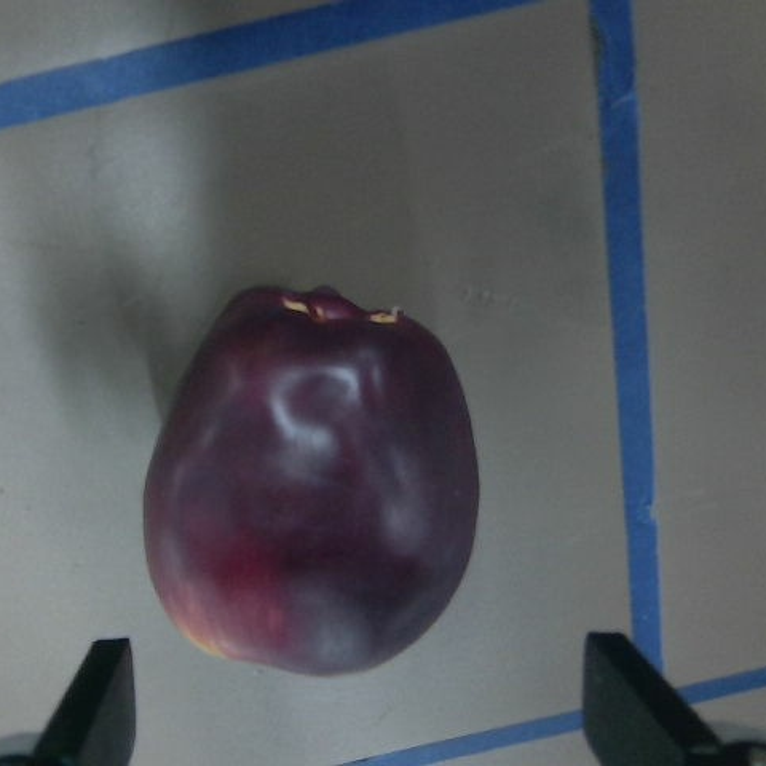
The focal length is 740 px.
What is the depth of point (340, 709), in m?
0.247
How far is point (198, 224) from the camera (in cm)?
18.3
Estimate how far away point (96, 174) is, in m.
0.176
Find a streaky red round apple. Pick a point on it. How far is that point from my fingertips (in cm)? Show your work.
Where the fingertips would meet: at (353, 650), depth ≈ 16.0 cm
Streaky red round apple: at (311, 493), depth ≈ 16.2 cm
Forward = object depth - fingertip depth = 16.2 - 16.0 = 0.2 cm
Right of the fingertips ≈ -0.9 cm
Down from the fingertips ≈ -3.4 cm
Straight-line distance = √(forward² + right² + down²) = √(0.2² + (-0.9)² + (-3.4)²) = 3.5 cm
